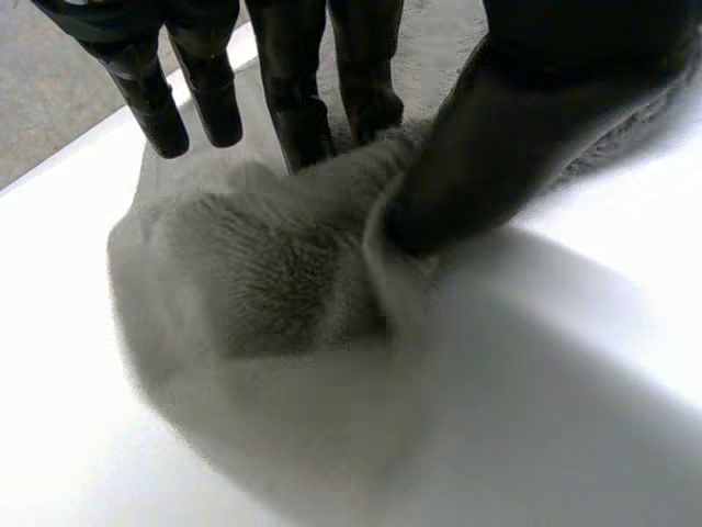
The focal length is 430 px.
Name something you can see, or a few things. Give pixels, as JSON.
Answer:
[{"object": "towel", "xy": [275, 276]}]

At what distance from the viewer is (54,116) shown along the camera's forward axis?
1.914 ft

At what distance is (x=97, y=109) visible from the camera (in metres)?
0.603

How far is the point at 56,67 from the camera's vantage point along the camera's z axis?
56.3cm

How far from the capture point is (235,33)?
62.5 centimetres

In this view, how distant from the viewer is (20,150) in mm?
580

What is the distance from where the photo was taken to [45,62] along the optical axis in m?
0.555
